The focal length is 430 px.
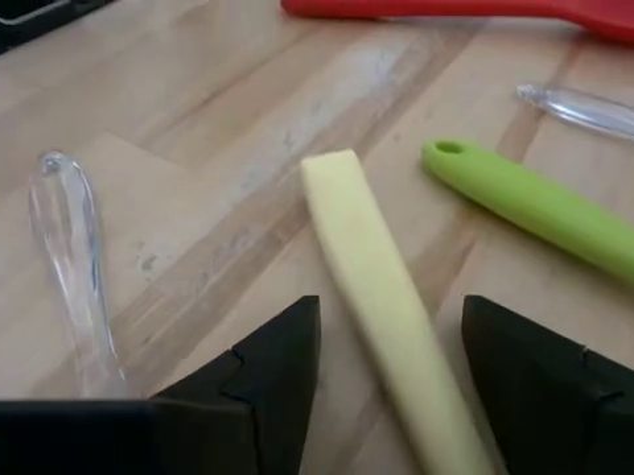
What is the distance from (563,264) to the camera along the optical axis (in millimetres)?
113

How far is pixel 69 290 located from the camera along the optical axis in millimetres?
117

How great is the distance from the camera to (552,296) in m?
0.108

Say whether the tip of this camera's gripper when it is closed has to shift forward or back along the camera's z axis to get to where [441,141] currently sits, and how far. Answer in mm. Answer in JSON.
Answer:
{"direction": "forward", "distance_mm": 25}

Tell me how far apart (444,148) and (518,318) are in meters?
0.066

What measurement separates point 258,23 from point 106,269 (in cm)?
13.9

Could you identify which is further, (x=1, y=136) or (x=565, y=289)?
(x=1, y=136)

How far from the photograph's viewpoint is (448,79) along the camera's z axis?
16.7 cm

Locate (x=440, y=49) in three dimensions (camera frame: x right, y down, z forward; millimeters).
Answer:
(54, -82, 181)

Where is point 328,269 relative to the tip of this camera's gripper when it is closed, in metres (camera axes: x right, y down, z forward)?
(-0.015, -0.010, 0.009)

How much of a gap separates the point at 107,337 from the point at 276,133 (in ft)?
0.275

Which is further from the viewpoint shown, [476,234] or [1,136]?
[1,136]

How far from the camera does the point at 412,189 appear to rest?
0.438ft

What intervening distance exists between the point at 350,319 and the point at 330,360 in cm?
1.2

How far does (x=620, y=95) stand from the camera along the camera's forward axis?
0.509 ft

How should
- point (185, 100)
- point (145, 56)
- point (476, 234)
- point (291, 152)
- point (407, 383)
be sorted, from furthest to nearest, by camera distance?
point (145, 56) → point (185, 100) → point (291, 152) → point (476, 234) → point (407, 383)

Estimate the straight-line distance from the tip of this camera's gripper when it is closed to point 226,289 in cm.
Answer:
4.3

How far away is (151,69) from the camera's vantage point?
181 mm

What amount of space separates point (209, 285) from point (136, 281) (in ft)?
0.066

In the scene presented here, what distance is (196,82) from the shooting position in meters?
0.174

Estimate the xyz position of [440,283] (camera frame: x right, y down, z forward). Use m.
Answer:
(0.033, 0.012, 0.113)

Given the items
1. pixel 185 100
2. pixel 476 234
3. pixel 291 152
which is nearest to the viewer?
pixel 476 234

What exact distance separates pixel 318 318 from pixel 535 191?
69 mm

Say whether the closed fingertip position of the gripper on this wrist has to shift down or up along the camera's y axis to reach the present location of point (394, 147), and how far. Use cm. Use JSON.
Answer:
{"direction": "up", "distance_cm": 5.0}

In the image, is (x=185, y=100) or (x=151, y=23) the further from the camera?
(x=151, y=23)

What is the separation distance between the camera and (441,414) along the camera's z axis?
0.087 metres

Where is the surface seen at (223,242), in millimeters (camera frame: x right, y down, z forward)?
(-26, 1, 125)
